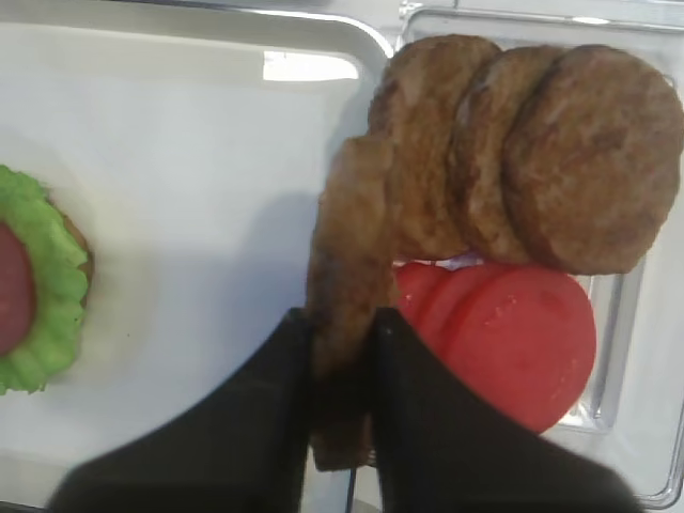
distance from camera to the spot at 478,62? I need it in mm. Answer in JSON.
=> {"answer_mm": 200}
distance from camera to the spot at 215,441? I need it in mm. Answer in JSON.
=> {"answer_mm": 64}
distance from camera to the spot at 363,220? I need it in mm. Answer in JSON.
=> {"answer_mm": 108}
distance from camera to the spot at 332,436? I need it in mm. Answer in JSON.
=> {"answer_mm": 115}
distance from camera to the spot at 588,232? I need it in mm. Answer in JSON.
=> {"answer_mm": 211}
